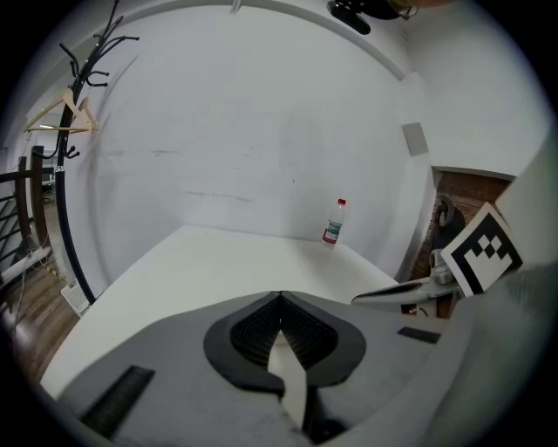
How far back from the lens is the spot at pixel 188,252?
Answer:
32.9 centimeters.
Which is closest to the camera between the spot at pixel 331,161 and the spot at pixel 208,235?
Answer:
The spot at pixel 208,235.
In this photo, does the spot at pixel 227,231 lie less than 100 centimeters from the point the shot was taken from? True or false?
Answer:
True.
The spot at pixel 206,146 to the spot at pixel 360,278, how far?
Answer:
75.5 centimeters.
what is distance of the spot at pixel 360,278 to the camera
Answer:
38.9 centimeters.
